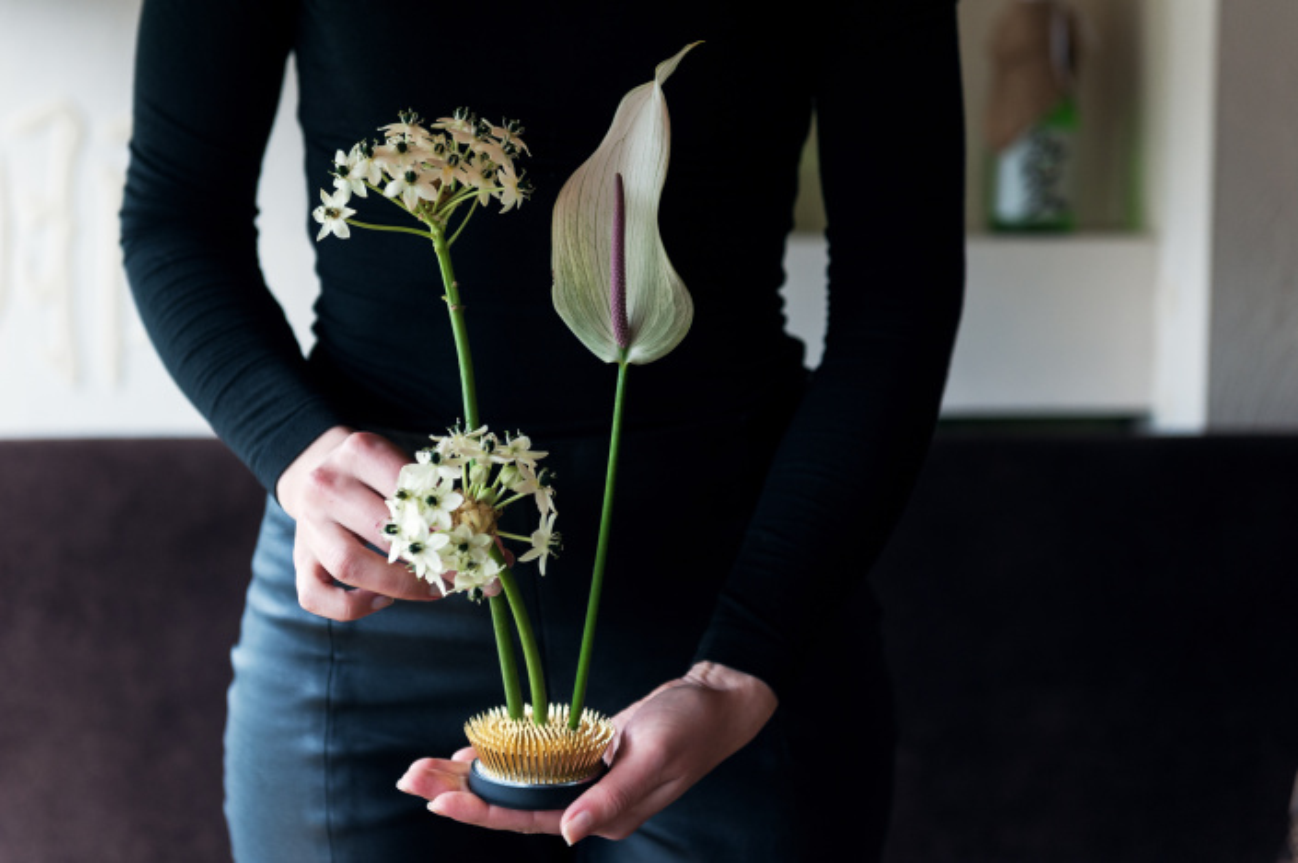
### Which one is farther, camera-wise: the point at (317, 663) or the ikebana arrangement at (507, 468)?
Between the point at (317, 663) and the ikebana arrangement at (507, 468), the object deeper in the scene is the point at (317, 663).

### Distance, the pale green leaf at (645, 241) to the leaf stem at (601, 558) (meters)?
The estimated distance from the leaf stem at (601, 558) to the pale green leaf at (645, 241) is 0.157 m.

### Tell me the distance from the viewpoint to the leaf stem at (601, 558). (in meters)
The camera is separated from the leaf stem at (601, 558) by 0.915 m.

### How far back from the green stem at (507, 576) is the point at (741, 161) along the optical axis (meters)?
The additional distance from the camera to the point at (741, 161), beyond the green stem at (507, 576), is 0.175 m.

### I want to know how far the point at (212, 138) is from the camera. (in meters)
As far as I can tell, the point at (212, 138) is 1.043 m from the camera.

